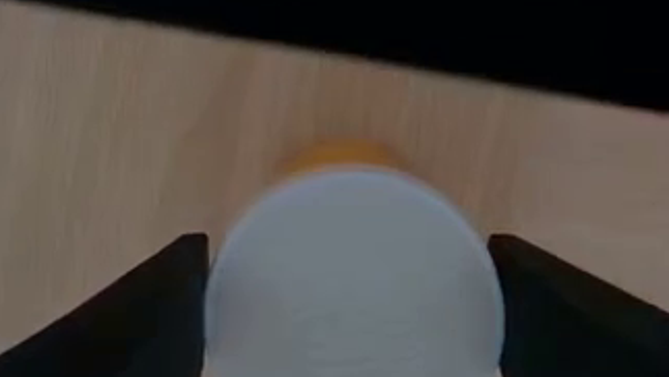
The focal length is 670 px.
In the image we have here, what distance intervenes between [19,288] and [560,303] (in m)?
0.149

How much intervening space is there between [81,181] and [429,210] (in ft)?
0.361

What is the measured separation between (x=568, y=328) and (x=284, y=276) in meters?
0.038

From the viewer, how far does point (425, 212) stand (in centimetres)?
9.6

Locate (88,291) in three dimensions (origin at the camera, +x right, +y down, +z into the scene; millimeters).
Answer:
(-67, 28, 180)

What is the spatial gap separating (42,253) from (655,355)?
6.07 inches

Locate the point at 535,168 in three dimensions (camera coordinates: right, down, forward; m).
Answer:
(0.063, -0.006, 0.215)

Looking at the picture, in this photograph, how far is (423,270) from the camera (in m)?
0.097

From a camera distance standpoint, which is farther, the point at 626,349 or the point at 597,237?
the point at 597,237

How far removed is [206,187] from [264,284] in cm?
7.9

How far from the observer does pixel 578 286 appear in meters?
0.088

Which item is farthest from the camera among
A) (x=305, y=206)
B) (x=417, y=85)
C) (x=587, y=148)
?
(x=587, y=148)

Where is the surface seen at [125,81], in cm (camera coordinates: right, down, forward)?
(-5.3, -2.7, 16.5)

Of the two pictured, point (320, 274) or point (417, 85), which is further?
point (417, 85)

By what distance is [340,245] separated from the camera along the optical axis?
97 millimetres

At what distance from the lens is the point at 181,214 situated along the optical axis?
17.4 cm

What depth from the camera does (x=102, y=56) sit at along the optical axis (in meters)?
0.164

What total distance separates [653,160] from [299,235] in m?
0.158

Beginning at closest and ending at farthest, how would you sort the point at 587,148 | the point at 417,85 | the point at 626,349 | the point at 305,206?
the point at 626,349 < the point at 305,206 < the point at 417,85 < the point at 587,148

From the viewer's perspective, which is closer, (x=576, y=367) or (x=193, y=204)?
(x=576, y=367)

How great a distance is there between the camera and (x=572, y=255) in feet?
0.729

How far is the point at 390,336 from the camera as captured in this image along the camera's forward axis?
0.324 feet

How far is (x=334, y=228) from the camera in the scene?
0.096 m
